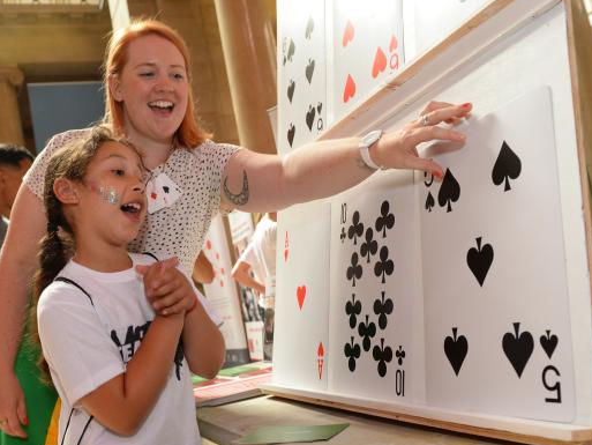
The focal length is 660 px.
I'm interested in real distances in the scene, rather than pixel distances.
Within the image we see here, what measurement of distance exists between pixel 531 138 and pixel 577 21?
16.9ft

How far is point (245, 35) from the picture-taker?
6.24 metres

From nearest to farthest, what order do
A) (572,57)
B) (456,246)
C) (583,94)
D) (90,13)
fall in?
(572,57) < (456,246) < (583,94) < (90,13)

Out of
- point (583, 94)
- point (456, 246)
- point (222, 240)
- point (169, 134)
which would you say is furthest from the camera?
point (222, 240)

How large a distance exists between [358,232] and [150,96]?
0.66 meters

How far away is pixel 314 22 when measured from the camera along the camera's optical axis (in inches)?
77.8

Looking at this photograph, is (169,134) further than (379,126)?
Yes

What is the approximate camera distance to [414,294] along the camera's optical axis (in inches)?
51.5

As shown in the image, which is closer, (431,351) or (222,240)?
(431,351)

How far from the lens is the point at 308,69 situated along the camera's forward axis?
201 cm

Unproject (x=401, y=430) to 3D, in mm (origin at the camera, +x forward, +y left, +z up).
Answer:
(1229, -194, -385)

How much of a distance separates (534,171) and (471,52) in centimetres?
27

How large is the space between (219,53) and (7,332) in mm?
9508

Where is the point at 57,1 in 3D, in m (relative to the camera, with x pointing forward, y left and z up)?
(15.14, 5.49, 5.06)

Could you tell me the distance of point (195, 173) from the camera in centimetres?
178

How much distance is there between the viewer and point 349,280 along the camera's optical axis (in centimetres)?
158

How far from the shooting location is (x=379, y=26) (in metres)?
1.55

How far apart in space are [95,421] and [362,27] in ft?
3.58

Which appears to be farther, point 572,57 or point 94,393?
point 94,393

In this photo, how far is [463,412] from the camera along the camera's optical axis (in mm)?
1123

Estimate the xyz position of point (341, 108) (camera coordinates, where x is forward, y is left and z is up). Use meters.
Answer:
(1.76, -0.12, 0.30)

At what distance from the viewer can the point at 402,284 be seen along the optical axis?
135 centimetres

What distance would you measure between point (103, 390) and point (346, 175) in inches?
26.5
